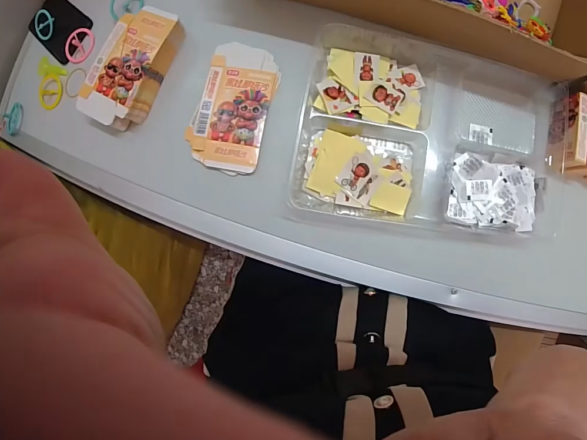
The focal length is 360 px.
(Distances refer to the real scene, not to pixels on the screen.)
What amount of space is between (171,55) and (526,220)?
1.600ft

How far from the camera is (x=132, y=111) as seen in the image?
1.253ft

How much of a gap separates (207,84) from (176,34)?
79mm

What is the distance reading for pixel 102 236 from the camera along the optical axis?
2.126ft

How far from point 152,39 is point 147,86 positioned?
0.056 m

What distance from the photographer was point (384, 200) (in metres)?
0.388

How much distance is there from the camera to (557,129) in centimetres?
35.2

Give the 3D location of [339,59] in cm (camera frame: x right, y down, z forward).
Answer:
(4.6, -18.2, 38.0)

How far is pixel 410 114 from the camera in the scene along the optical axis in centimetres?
38.4

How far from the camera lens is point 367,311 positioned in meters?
0.391

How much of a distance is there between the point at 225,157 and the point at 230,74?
0.098m

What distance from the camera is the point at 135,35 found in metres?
0.364

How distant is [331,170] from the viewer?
38.9 centimetres

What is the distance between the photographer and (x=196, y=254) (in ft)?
3.395

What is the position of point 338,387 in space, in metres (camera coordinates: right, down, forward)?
(0.032, 0.150, 0.299)

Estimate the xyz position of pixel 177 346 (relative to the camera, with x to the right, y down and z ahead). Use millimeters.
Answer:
(-415, 426, 1143)

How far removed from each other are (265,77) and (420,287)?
30.8cm
